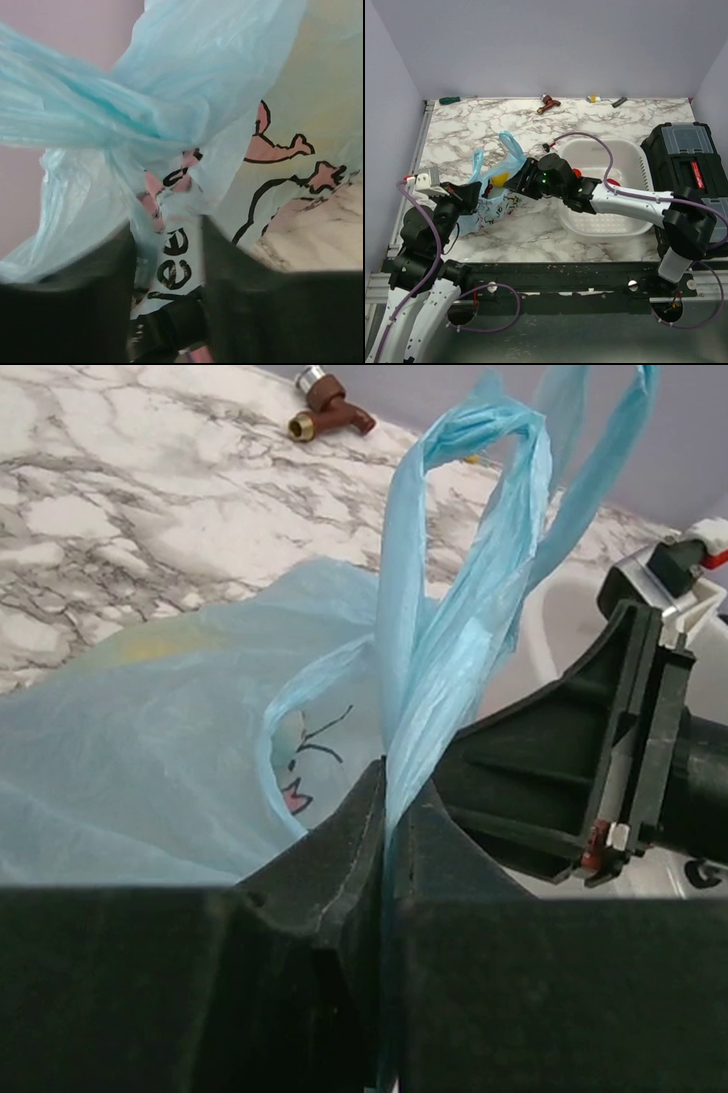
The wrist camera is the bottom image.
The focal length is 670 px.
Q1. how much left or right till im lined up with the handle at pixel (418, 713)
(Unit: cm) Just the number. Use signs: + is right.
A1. 0.5

